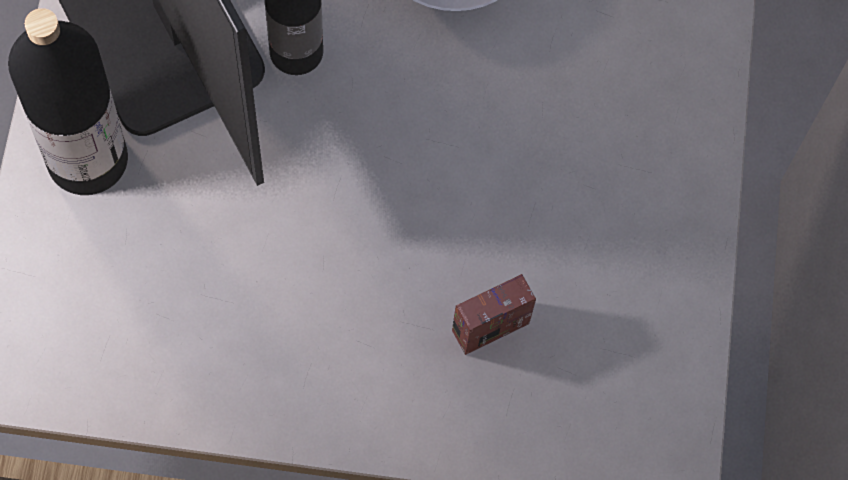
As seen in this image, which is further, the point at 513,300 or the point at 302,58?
the point at 302,58

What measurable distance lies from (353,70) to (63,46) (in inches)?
16.00

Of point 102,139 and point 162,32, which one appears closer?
point 102,139

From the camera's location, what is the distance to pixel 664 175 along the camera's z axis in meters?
2.00

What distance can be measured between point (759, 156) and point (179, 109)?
44.23 inches

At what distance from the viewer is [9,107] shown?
110.14 inches

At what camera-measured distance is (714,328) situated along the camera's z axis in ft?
6.37

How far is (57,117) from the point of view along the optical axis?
1788 mm

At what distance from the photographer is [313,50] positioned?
1993 mm

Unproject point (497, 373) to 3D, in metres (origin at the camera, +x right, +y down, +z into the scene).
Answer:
(0.077, 0.139, 1.916)

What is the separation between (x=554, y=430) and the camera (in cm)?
189.6

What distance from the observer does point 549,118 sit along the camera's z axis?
2.02 meters

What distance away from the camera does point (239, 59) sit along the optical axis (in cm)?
158.5

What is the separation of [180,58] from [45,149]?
21.5cm

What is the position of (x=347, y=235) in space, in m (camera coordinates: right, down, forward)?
(-0.082, -0.005, 1.966)
